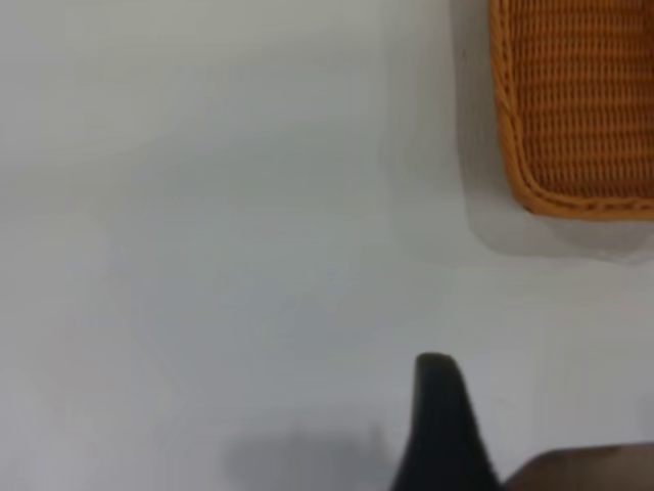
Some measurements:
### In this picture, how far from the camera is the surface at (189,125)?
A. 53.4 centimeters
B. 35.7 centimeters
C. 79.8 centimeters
A

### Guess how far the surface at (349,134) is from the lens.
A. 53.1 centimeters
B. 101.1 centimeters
A

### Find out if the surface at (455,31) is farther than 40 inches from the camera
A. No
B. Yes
A

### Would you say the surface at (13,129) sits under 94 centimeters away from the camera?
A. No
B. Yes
B

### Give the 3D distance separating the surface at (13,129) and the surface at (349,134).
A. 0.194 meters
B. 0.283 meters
B

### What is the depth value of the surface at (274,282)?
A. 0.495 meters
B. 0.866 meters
A

